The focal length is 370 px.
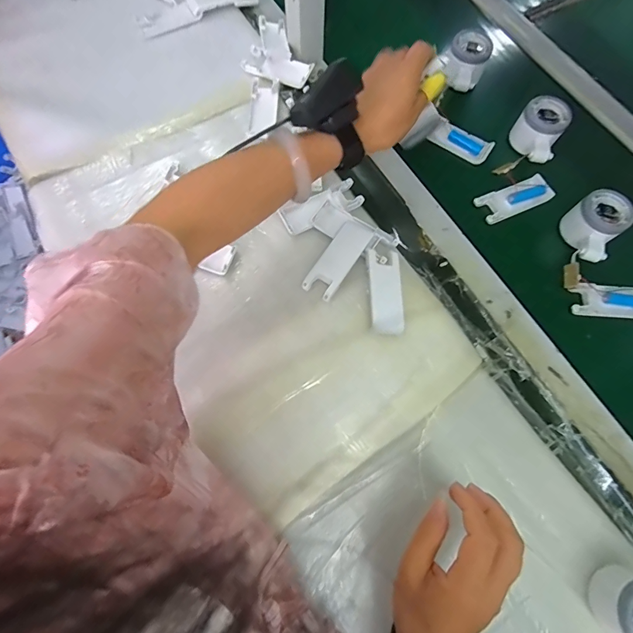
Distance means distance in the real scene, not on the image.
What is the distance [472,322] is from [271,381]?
24.6 cm

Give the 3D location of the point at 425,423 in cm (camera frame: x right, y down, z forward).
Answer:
(11.7, 11.4, 39.7)

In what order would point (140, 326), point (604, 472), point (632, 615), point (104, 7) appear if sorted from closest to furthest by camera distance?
point (140, 326) < point (632, 615) < point (604, 472) < point (104, 7)

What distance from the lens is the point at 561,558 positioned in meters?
0.355

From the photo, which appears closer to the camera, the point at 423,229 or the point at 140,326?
the point at 140,326

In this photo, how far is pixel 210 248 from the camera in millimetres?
335

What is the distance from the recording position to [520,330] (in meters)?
0.436

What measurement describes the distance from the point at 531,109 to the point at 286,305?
42.4 centimetres

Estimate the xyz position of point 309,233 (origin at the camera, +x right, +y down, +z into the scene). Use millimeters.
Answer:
(-9, -104, 462)

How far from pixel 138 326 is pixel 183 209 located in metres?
0.120

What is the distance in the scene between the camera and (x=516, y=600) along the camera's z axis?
1.149ft

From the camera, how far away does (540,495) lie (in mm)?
377

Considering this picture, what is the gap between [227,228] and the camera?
33.3cm

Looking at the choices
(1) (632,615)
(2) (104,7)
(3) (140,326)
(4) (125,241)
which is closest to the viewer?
(3) (140,326)

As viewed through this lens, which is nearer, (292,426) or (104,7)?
(292,426)

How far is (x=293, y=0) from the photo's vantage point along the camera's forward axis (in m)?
0.485

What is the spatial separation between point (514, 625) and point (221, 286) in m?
0.445

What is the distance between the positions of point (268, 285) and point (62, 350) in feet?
0.870

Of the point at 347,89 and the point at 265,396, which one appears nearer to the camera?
the point at 347,89

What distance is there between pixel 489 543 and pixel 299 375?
22.1 cm

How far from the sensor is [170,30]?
22.80 inches

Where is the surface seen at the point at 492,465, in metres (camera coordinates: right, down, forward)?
(0.186, 0.157, 0.390)

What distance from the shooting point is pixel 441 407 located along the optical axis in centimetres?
40.3
